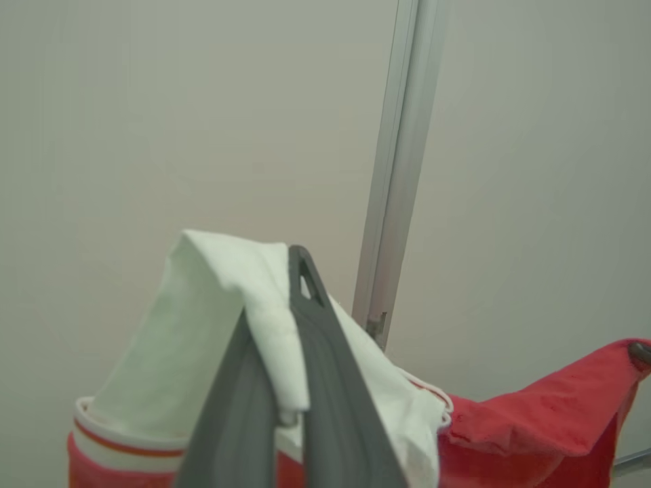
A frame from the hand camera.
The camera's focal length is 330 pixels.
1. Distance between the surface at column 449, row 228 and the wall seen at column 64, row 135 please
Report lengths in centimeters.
Looks like 45.2cm.
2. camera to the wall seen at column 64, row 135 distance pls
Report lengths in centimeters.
Maybe 27.6cm.
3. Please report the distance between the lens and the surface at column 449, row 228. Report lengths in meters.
Somewhere near 0.462m.
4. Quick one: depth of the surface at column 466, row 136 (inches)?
That's 17.2in.
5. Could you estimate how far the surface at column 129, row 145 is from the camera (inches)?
Approximately 11.8in.
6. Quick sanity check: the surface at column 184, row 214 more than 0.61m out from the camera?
No
